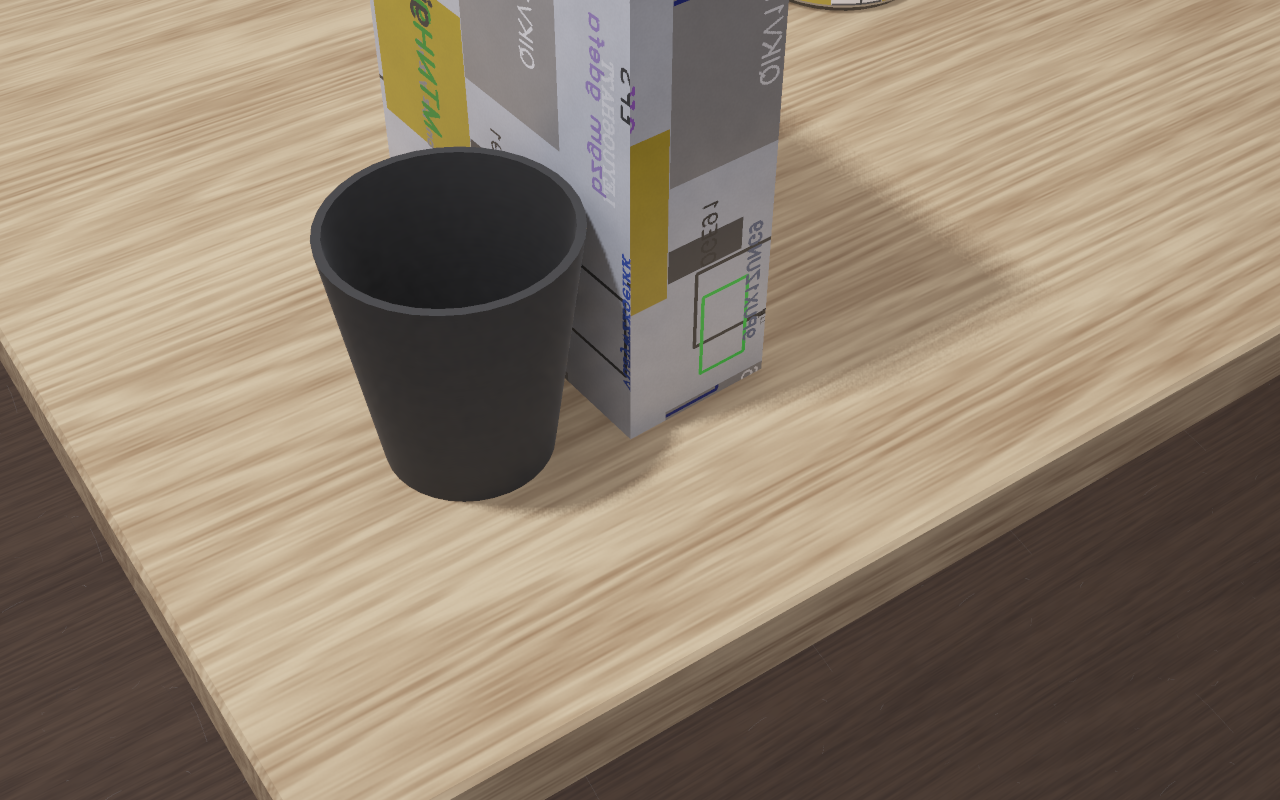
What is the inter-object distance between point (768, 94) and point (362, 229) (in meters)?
0.13

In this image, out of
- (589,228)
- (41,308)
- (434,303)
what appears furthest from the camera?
(41,308)

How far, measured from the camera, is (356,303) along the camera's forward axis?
449mm

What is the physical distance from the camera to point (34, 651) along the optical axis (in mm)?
1536

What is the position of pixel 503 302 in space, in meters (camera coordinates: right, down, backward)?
(-0.038, -0.027, -0.446)

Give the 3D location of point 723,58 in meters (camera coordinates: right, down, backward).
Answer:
(0.024, -0.097, -0.454)

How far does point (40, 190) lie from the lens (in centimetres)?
63.2

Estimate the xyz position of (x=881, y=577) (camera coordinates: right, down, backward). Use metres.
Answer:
(0.077, 0.056, -0.506)

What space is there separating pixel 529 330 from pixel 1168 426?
0.25 m

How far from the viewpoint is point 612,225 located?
47.8cm

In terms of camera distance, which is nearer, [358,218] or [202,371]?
[358,218]

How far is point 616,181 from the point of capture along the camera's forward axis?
465mm

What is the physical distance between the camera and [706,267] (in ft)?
1.65

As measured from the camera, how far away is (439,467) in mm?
498

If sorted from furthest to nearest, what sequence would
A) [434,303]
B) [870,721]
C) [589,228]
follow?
[870,721]
[434,303]
[589,228]

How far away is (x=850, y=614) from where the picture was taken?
50.9 centimetres

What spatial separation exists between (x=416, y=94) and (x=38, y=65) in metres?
0.24

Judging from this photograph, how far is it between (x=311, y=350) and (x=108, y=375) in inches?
2.74

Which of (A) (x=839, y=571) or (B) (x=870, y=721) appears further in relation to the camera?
(B) (x=870, y=721)

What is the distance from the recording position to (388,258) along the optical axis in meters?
0.51

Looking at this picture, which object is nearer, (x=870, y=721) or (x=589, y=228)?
(x=589, y=228)

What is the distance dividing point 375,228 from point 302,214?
0.431 ft
